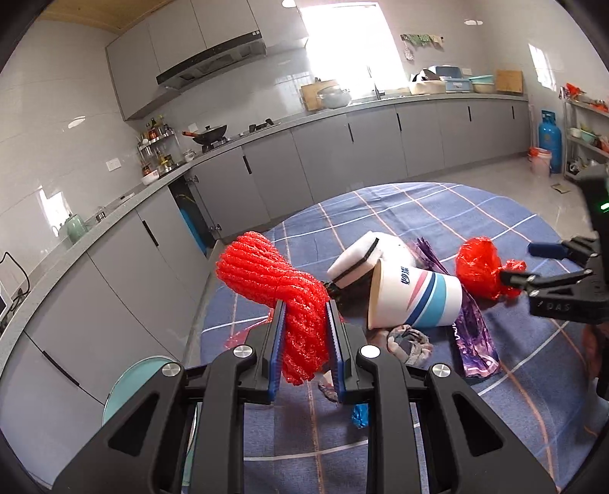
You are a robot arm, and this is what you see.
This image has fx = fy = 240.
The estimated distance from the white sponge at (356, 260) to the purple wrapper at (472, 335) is 14.9 cm.
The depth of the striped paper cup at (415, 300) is 18.9 cm.
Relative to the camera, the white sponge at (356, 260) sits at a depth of 24.3 cm.
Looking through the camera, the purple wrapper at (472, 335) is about 17.8 cm away.
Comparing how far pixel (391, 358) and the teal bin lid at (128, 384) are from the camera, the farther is the teal bin lid at (128, 384).
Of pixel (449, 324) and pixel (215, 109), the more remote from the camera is pixel (215, 109).
